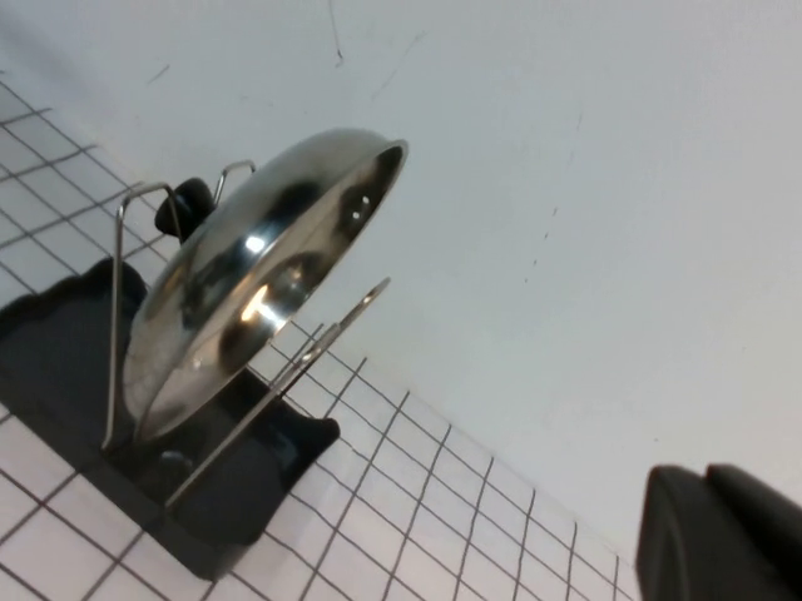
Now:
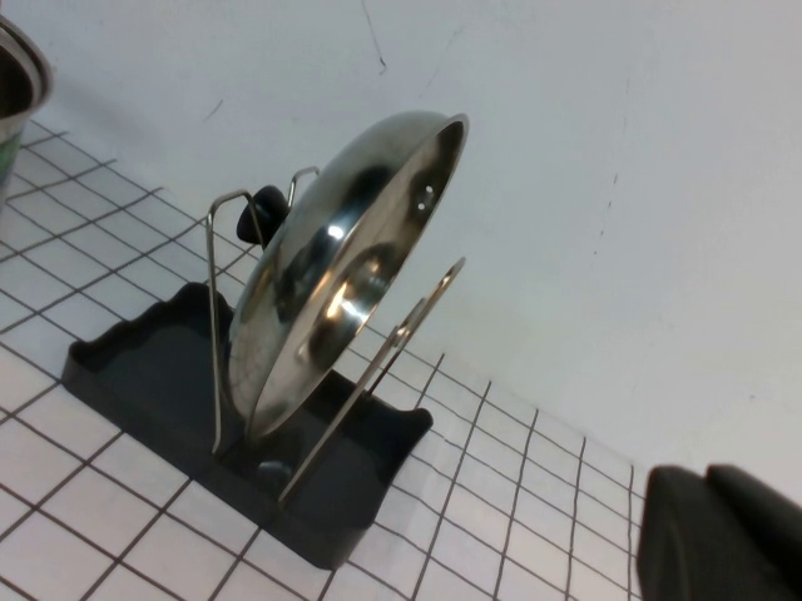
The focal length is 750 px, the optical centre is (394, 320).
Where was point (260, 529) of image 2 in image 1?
[143, 531]
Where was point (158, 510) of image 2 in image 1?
[38, 503]
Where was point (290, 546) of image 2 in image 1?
[172, 552]
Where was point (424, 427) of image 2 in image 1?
[331, 438]
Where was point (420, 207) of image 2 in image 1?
[355, 216]
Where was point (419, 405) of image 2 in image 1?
[331, 411]
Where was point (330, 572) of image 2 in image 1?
[210, 584]
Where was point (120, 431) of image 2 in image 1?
[9, 413]
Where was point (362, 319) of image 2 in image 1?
[278, 325]
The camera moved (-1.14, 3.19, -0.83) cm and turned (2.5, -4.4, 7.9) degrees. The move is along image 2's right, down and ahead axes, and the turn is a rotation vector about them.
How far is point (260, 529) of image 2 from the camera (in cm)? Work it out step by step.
Same point in image 1: (143, 531)
Lens distortion: small
Without the rotation = (143, 531) rotated by (-2.5, 4.4, -7.9) degrees = (235, 590)
Disparity in y = 590 - 529 = 61 px
Pixels from centre = 590 - 320 = 270 px
Depth = (focal length · move down - pixels from centre · move ahead) / disparity = (750 · 3.19 - 270 · (-0.83)) / 61 = (2392.5 - (-224.1)) / 61 = 2616.6 / 61 = 42.9 cm
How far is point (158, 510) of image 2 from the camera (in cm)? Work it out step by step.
Same point in image 1: (38, 503)
Lens distortion: small
Without the rotation = (38, 503) rotated by (-2.5, 4.4, -7.9) degrees = (132, 574)
Disparity in y = 574 - 510 = 64 px
Pixels from centre = 574 - 320 = 254 px
Depth = (focal length · move down - pixels from centre · move ahead) / disparity = (750 · 3.19 - 254 · (-0.83)) / 64 = (2392.5 - (-210.82)) / 64 = 2603.32 / 64 = 40.7 cm
